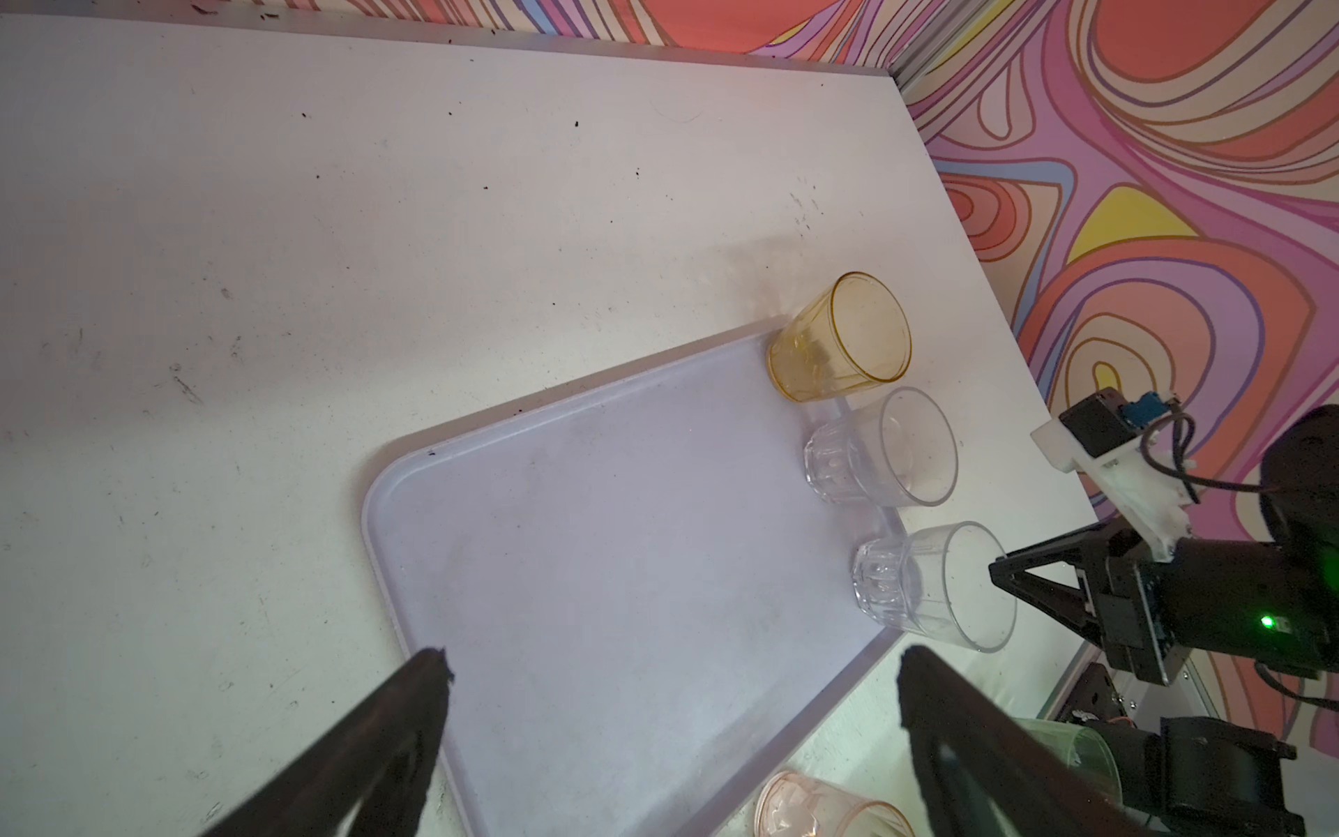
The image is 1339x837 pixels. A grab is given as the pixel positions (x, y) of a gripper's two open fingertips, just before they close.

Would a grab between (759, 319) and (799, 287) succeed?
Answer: No

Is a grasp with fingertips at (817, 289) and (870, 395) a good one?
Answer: Yes

